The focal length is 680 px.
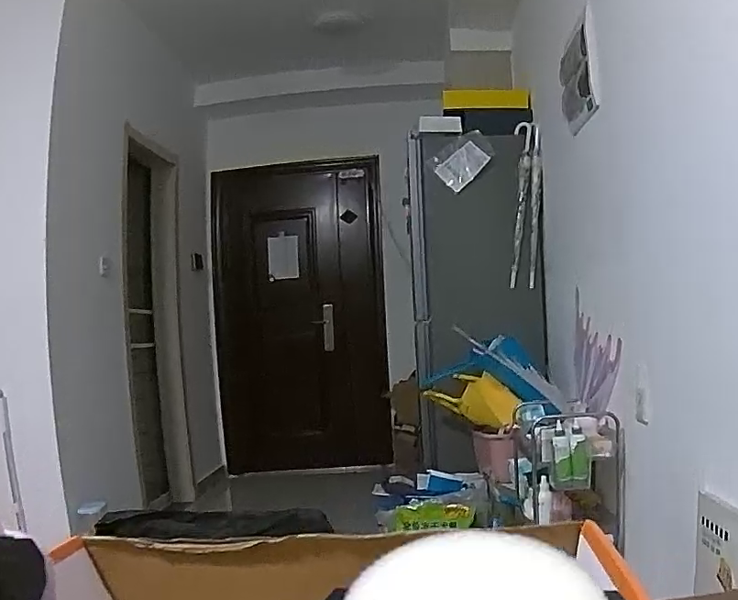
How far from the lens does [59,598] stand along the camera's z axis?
1.139ft

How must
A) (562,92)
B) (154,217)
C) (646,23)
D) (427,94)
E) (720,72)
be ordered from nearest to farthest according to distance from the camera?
(720,72) < (646,23) < (562,92) < (154,217) < (427,94)

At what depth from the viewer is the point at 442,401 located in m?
2.567

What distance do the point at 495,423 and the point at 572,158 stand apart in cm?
97.3

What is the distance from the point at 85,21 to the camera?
2.761 metres

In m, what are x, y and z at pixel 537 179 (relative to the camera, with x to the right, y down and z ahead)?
(0.693, -0.526, 2.814)

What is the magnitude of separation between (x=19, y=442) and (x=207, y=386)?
197.2 cm

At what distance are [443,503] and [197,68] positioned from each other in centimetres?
321.2

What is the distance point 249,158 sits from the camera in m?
4.640

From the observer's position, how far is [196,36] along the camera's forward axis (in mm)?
3725

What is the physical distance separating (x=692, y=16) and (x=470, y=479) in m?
1.921

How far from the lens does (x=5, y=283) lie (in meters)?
2.470

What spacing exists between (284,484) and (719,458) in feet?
11.347

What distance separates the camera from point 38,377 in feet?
8.042

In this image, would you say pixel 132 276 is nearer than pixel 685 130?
No

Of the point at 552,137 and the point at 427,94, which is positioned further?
the point at 427,94

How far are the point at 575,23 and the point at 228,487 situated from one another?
3445 mm

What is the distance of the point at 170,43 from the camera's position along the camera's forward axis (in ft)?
12.318

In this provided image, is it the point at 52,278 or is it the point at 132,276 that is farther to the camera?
the point at 132,276

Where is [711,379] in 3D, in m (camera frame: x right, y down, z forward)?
(0.655, 0.135, 1.190)

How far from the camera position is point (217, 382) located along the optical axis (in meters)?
4.593

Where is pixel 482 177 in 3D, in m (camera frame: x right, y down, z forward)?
(0.466, -0.529, 2.857)

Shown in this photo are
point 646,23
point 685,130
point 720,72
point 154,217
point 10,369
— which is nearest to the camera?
point 720,72
